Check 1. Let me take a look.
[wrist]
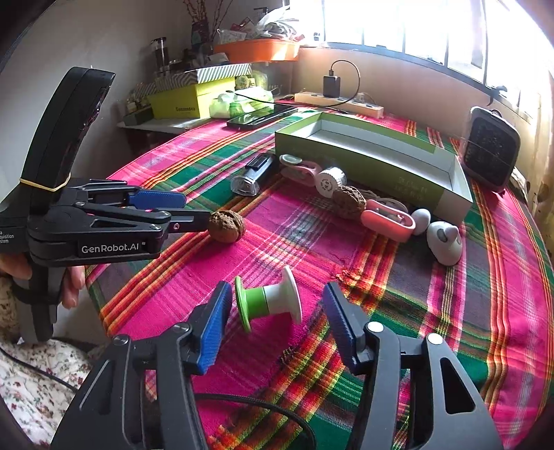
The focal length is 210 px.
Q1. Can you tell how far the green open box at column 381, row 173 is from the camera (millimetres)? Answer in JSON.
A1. {"estimate_mm": 192}

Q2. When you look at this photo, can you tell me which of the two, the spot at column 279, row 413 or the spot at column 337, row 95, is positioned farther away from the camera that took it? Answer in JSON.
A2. {"estimate": "spot at column 337, row 95"}

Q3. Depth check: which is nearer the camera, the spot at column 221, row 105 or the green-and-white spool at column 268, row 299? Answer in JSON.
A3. {"estimate": "green-and-white spool at column 268, row 299"}

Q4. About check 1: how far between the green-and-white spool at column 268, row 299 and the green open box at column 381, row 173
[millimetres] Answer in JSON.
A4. {"estimate_mm": 170}

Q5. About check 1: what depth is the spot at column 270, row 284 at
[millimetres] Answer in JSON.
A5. {"estimate_mm": 139}

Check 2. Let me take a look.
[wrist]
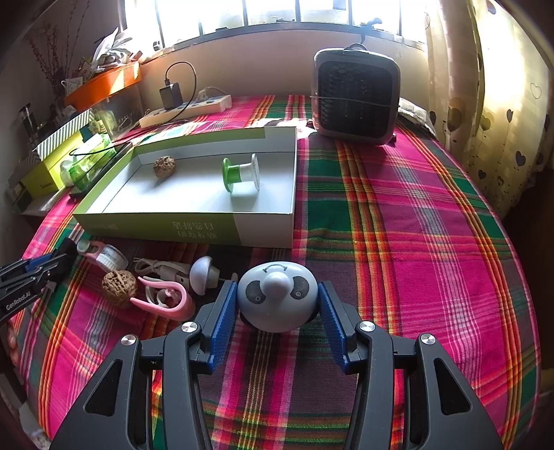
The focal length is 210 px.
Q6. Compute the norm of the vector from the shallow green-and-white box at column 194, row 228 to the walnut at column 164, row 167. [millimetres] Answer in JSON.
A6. {"estimate_mm": 131}

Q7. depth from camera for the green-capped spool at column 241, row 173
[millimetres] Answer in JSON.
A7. {"estimate_mm": 189}

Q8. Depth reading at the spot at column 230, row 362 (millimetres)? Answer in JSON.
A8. {"estimate_mm": 106}

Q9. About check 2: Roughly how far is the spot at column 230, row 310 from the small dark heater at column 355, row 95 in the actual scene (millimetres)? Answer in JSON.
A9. {"estimate_mm": 261}

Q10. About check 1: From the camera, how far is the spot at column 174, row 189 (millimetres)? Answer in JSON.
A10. {"estimate_mm": 225}

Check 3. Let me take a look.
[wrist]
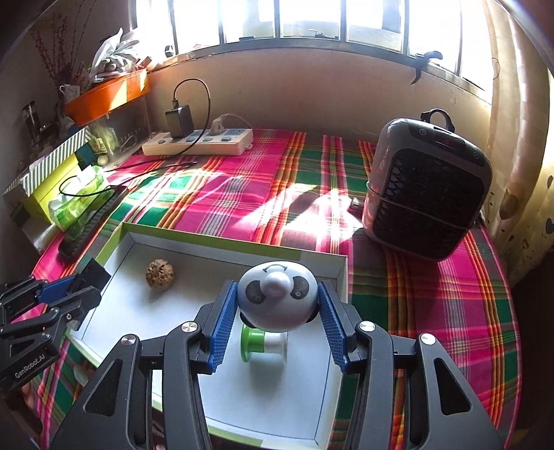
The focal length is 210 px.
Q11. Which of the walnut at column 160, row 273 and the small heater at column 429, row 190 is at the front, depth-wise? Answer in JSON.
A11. {"estimate": "small heater"}

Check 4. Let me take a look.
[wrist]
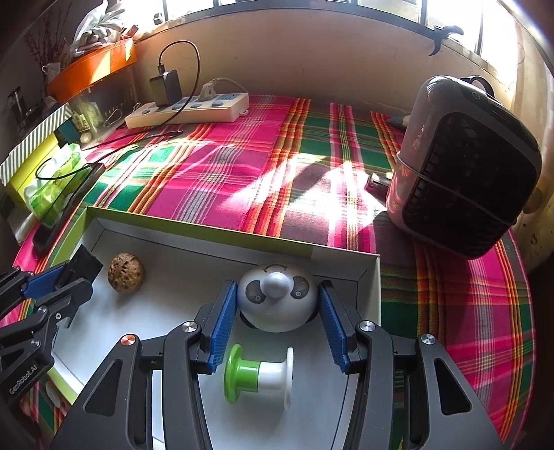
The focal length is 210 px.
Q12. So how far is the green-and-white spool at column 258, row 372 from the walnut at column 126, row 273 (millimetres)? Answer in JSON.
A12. {"estimate_mm": 107}

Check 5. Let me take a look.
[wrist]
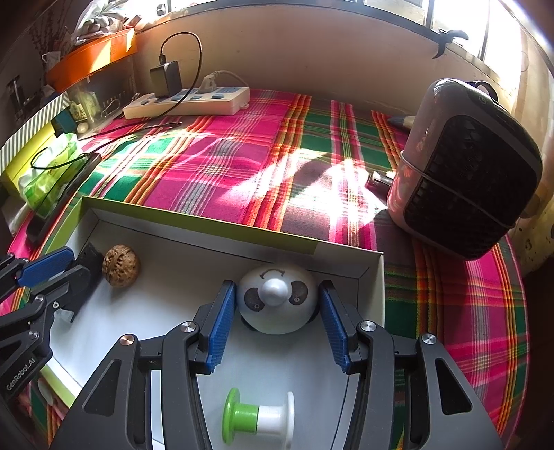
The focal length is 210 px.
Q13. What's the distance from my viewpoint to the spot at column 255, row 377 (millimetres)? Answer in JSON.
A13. {"estimate_mm": 98}

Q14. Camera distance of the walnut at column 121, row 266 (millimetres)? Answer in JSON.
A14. {"estimate_mm": 112}

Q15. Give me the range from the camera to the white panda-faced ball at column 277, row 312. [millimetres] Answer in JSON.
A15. {"estimate_mm": 104}

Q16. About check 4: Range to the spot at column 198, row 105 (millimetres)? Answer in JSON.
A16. {"estimate_mm": 279}

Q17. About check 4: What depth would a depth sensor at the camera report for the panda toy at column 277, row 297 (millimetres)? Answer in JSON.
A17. {"estimate_mm": 104}

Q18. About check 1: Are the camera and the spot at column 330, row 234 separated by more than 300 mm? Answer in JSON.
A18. {"estimate": false}

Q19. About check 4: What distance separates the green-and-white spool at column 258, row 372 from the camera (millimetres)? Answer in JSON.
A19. {"estimate_mm": 82}

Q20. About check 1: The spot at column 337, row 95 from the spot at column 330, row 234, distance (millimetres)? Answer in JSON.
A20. {"estimate_mm": 530}

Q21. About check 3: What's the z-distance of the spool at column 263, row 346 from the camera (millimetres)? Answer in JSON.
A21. {"estimate_mm": 128}

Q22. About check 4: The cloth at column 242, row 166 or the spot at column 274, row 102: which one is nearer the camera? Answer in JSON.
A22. {"estimate": "cloth at column 242, row 166"}

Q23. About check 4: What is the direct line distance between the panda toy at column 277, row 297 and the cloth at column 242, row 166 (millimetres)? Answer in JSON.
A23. {"estimate_mm": 151}

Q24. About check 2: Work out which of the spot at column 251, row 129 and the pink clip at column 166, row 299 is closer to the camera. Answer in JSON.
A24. {"estimate": "pink clip at column 166, row 299"}

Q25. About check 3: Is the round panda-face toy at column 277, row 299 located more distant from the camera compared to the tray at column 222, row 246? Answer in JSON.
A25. {"estimate": false}

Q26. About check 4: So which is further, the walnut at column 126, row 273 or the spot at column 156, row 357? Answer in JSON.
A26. {"estimate": "walnut at column 126, row 273"}

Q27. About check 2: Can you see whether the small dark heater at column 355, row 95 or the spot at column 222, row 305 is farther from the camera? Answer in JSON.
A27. {"estimate": "small dark heater at column 355, row 95"}

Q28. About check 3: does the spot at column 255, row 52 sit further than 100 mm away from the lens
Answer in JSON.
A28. {"estimate": true}

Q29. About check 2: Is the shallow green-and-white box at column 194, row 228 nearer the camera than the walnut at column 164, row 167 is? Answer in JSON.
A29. {"estimate": true}

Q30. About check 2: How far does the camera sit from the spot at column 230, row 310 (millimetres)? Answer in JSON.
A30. {"estimate_mm": 99}

